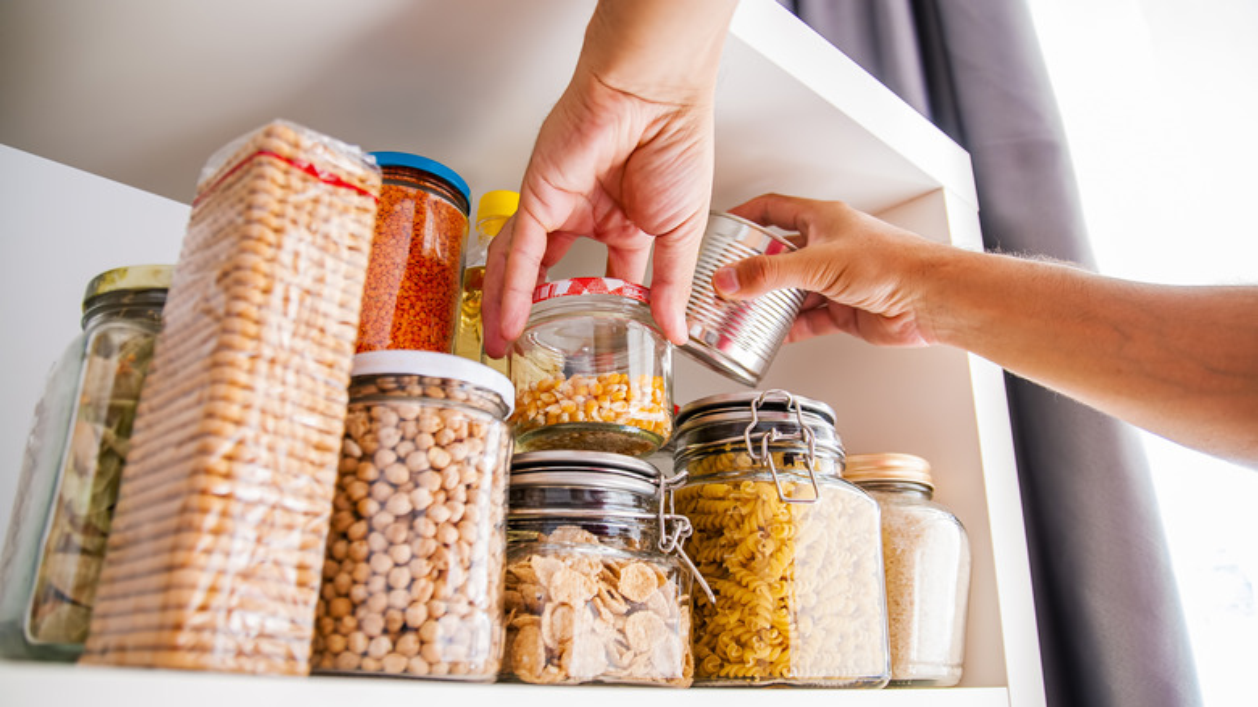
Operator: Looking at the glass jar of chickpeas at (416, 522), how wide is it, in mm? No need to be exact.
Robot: 75 millimetres.
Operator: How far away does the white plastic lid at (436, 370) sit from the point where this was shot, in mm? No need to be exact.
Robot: 480 millimetres.
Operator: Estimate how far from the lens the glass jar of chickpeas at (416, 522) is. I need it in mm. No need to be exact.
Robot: 453 millimetres.
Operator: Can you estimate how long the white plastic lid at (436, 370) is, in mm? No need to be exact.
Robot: 74 millimetres.
